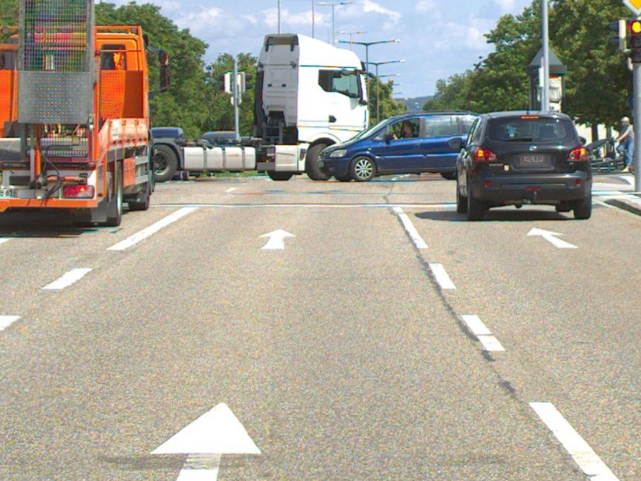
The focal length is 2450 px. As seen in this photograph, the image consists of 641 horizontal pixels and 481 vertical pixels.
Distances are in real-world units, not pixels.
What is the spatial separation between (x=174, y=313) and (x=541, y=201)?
643 inches

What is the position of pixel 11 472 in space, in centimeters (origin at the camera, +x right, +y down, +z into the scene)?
(-136, 101, 1083)

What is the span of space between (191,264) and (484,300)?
5.32 metres

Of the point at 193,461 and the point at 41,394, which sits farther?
the point at 41,394

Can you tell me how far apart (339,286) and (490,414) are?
30.6 feet

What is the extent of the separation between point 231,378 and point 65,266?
10590 millimetres

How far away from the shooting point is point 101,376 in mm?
14533

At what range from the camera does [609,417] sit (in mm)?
12754

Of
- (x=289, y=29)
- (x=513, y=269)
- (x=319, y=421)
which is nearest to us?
(x=319, y=421)

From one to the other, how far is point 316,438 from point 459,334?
19.0 ft

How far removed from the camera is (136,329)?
17827mm

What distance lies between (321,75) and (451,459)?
5318 centimetres

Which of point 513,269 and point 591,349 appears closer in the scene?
point 591,349

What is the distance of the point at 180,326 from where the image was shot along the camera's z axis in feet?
59.2

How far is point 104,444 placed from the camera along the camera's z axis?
11560 millimetres

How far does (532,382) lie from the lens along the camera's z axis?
1440 cm

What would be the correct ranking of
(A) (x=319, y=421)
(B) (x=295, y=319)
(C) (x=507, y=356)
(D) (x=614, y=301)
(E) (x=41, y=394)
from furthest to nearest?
(D) (x=614, y=301)
(B) (x=295, y=319)
(C) (x=507, y=356)
(E) (x=41, y=394)
(A) (x=319, y=421)

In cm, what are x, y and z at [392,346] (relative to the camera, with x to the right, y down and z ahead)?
(49, 72, 1659)

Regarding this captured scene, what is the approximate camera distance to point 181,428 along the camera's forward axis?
1218 cm

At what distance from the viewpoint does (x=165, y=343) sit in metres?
16.7

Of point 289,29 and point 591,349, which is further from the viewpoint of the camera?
point 289,29

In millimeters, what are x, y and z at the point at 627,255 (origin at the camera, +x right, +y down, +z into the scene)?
(3348, 165, 26698)

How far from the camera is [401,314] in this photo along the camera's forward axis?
1929 centimetres
